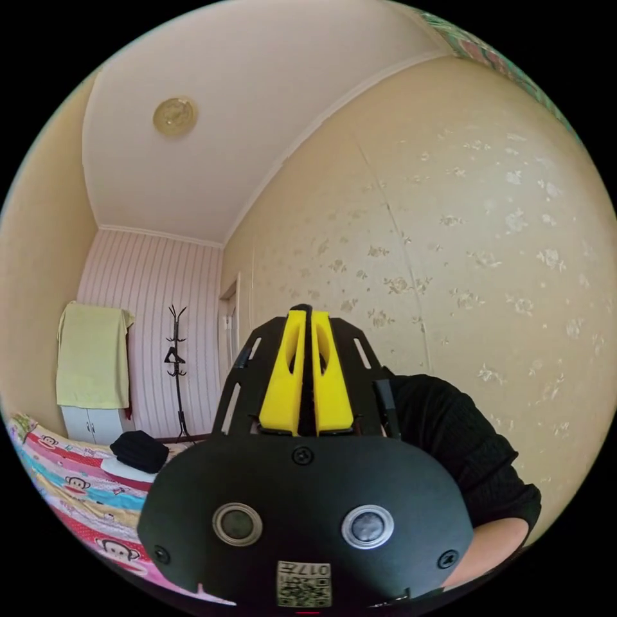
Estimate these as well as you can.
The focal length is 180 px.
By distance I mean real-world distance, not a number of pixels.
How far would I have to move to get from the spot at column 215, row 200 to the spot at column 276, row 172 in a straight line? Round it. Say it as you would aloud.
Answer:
Seventy-seven centimetres.
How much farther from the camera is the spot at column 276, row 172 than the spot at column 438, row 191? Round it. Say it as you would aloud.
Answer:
Eighty-seven centimetres.
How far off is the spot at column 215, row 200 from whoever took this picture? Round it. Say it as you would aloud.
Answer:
One hundred fifty-six centimetres.
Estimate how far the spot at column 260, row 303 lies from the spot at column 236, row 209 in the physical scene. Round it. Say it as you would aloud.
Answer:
One hundred twenty-nine centimetres.
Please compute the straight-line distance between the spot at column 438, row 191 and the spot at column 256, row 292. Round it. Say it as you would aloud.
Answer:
One hundred twenty-seven centimetres.
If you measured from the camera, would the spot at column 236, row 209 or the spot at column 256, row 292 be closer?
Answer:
The spot at column 256, row 292.
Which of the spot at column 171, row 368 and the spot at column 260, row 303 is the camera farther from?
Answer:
The spot at column 171, row 368.
